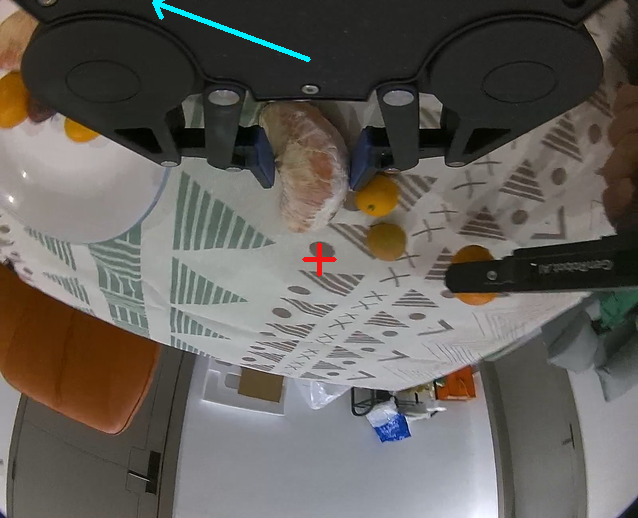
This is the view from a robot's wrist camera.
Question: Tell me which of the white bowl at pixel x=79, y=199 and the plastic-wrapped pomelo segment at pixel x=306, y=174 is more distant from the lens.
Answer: white bowl

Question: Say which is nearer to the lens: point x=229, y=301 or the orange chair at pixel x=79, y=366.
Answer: point x=229, y=301

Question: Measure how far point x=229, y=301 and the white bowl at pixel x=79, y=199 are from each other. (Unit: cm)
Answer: 16.2

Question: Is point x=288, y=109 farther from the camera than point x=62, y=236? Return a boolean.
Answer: False

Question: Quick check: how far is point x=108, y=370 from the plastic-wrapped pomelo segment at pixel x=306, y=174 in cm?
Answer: 57.4

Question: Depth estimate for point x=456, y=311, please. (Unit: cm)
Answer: 27.6

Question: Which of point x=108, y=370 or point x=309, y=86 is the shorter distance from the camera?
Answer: point x=309, y=86

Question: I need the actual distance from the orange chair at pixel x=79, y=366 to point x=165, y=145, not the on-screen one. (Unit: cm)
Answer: 63.2

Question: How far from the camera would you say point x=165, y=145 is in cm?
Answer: 7.5

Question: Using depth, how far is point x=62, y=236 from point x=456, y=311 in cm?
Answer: 35.6

